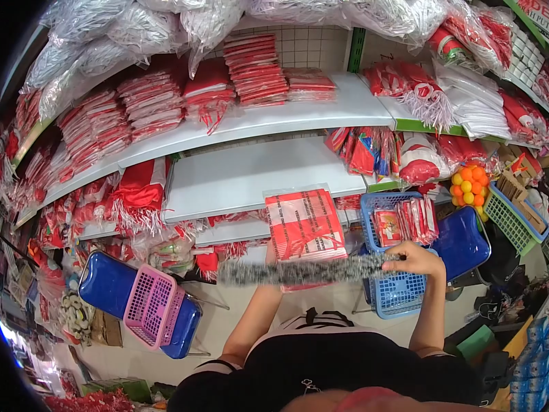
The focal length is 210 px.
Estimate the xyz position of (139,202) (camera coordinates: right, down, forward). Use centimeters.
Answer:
(-55.9, -1.6, 74.1)

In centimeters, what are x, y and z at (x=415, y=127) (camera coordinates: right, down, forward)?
(44.9, -26.1, 53.8)

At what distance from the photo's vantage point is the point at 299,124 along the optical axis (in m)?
0.53

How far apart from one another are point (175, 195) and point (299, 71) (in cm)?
72.8

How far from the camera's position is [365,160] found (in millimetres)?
791

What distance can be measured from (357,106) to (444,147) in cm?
59.9

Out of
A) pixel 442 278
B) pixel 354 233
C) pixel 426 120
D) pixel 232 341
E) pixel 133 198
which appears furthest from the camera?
pixel 354 233

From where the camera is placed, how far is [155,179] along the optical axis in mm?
772

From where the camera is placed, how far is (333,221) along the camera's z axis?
411 millimetres

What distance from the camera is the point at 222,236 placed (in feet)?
3.86

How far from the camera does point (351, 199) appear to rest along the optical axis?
1.06 m

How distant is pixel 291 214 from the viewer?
0.42m

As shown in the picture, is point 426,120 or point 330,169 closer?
point 426,120

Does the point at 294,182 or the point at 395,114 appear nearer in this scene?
the point at 395,114

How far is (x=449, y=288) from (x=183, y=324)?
1582mm

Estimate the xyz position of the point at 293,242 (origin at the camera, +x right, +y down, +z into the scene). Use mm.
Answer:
(35, 69, 394)

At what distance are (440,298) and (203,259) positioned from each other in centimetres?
137.2

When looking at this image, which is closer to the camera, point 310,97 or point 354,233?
point 310,97

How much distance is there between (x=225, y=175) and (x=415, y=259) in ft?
2.80

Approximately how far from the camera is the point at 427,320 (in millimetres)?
289

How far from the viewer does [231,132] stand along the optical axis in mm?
533

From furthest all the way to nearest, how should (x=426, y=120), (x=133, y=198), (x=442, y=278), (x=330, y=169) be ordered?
(x=330, y=169) > (x=133, y=198) > (x=426, y=120) > (x=442, y=278)

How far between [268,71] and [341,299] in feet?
4.47
